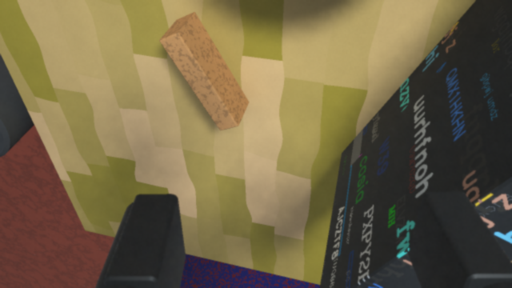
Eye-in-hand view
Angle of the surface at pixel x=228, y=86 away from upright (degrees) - 0°
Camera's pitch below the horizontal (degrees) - 45°
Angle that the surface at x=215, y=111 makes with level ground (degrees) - 0°
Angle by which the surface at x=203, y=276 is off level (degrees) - 90°
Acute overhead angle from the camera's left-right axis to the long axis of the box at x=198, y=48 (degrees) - 62°
